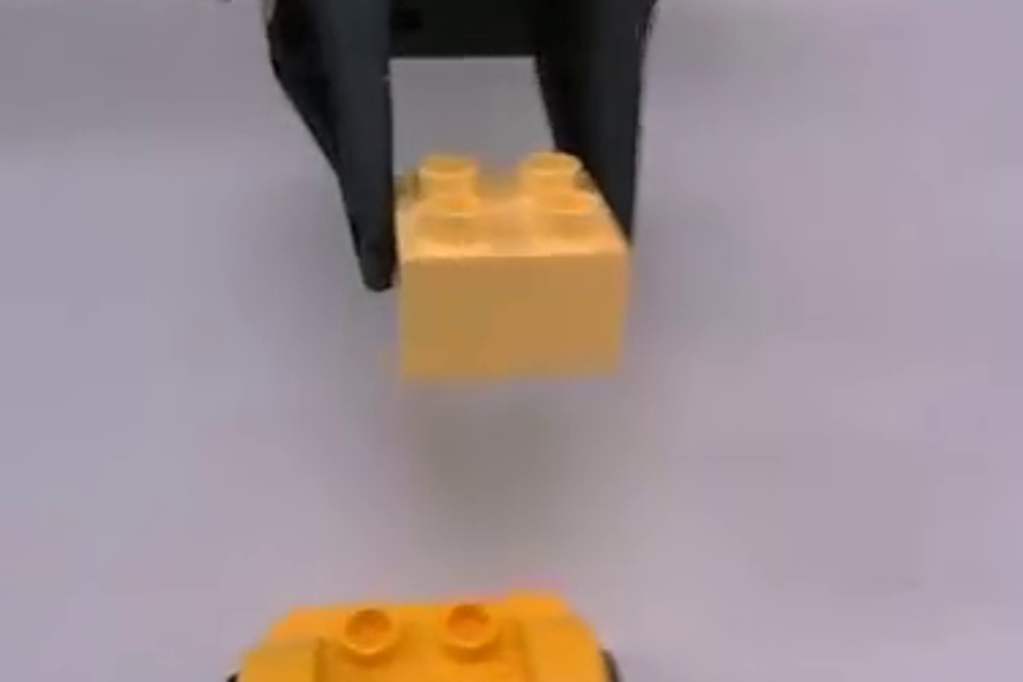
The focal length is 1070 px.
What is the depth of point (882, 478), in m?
0.232
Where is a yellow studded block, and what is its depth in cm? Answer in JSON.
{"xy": [508, 263], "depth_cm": 14.9}
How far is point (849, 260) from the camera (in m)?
0.283
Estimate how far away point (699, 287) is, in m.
0.274
